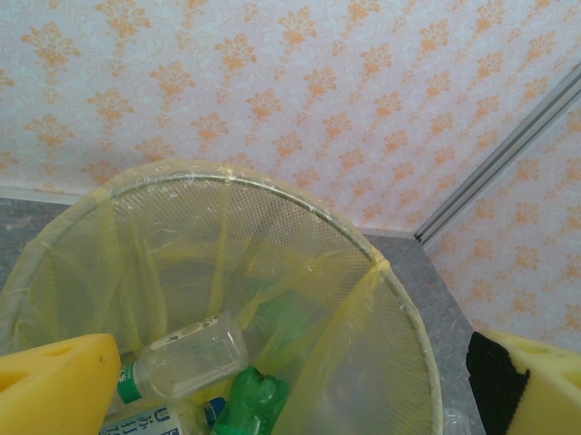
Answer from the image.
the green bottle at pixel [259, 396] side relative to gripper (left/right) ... left
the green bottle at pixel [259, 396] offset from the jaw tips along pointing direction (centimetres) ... 17.9
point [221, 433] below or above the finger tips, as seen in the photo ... below
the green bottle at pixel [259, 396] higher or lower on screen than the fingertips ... lower
